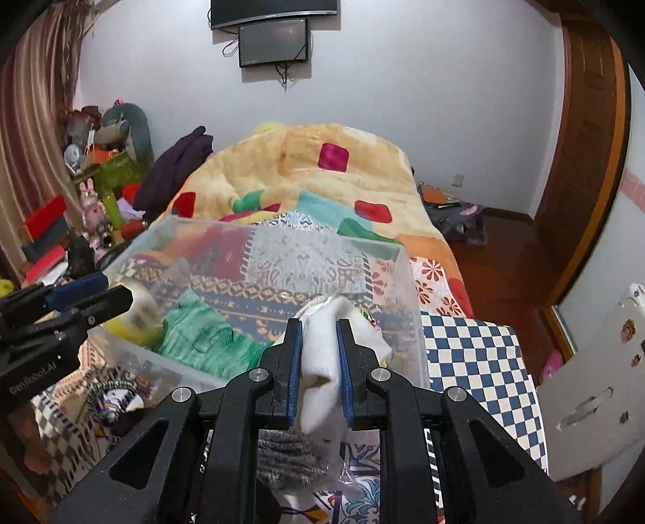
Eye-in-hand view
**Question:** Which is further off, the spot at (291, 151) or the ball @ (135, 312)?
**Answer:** The spot at (291, 151).

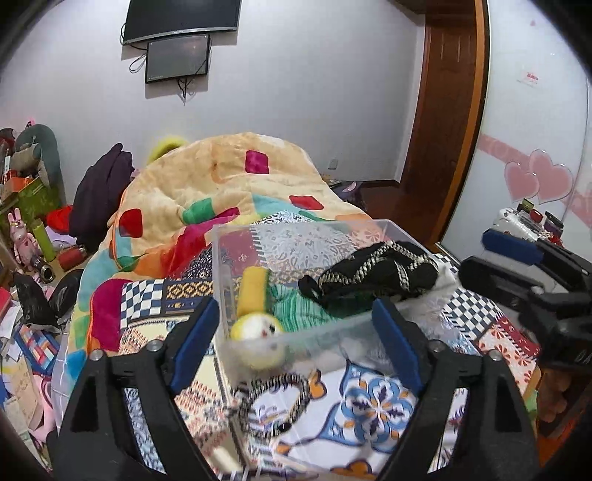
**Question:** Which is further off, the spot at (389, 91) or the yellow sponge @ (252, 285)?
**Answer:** The spot at (389, 91).

